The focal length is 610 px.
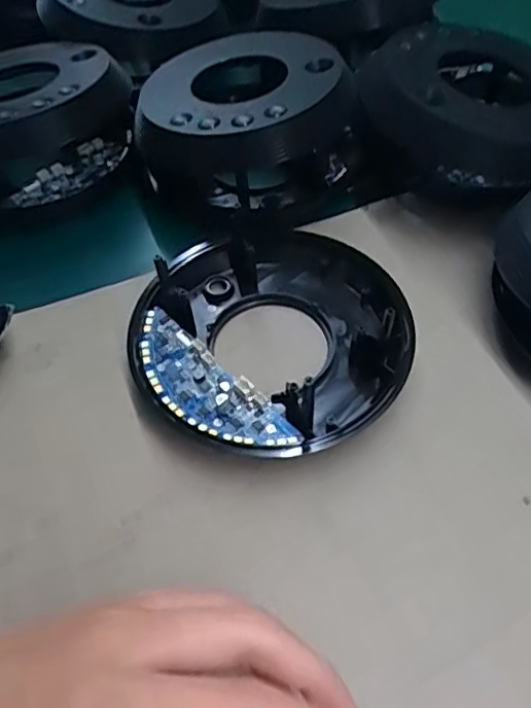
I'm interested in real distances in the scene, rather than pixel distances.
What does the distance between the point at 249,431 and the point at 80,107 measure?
8.29 inches

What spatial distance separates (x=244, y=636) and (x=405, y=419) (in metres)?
0.121

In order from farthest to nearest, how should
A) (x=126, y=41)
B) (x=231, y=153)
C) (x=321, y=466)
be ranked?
(x=126, y=41) → (x=231, y=153) → (x=321, y=466)

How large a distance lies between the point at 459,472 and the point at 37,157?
0.940 ft

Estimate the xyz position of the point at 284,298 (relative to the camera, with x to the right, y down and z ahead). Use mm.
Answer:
(10, -28, 309)

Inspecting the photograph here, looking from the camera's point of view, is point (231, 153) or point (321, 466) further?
point (231, 153)

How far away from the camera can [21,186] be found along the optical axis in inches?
14.02

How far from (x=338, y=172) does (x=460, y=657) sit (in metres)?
0.253

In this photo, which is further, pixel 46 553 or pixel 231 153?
pixel 231 153

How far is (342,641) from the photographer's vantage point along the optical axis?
8.65 inches

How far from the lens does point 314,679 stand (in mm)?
170

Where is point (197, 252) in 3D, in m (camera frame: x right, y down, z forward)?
(-0.036, -0.053, 0.320)

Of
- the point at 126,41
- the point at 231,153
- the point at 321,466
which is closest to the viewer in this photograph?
the point at 321,466

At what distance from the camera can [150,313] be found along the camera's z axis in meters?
0.297

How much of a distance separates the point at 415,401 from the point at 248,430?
0.239 ft

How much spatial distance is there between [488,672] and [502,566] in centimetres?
3.8

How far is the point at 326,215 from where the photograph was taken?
0.345 m

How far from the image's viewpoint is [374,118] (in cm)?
34.6

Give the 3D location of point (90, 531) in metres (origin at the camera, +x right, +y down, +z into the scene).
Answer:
(-0.072, 0.073, 0.249)

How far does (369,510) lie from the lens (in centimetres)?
24.4

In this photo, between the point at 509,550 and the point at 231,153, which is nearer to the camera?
the point at 509,550

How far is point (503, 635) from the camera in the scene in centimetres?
21.7

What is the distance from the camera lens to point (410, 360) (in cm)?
27.0
